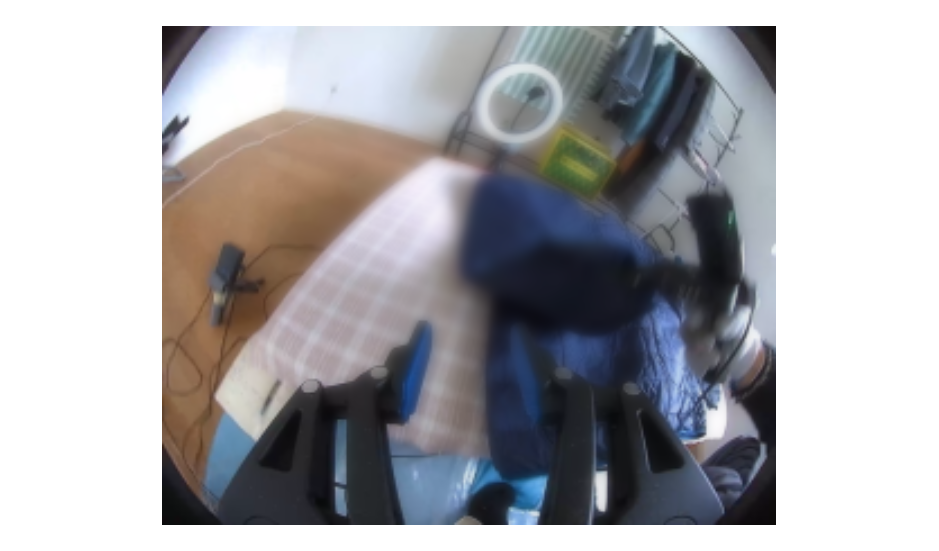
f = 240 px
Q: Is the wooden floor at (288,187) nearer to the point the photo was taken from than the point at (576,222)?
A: nope
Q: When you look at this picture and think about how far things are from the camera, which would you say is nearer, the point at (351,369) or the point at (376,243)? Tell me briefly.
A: the point at (351,369)
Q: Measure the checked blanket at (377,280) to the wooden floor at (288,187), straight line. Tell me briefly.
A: 35.1 inches
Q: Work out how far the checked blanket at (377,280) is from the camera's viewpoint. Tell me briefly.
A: It's about 11.6 inches away.
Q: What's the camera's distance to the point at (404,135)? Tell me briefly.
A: It's 56.3 inches away.
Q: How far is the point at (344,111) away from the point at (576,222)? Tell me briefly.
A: Best guess: 70.5 inches.
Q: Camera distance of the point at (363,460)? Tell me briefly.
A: 1.5 inches.
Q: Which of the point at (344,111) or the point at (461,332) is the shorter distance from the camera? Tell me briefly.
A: The point at (461,332), it seems.
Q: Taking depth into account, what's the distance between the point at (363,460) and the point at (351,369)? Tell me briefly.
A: 8.2 inches
